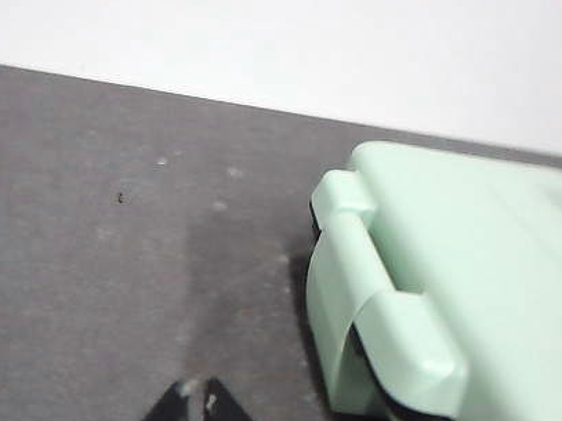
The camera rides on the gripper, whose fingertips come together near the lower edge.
> Relative to where the hand is now, is the lid left or right? Format: JSON
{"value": "right"}
> How much more must the gripper move forward for its fingers to be level with the lid, in centimeters? Format: JSON
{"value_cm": 10.6}
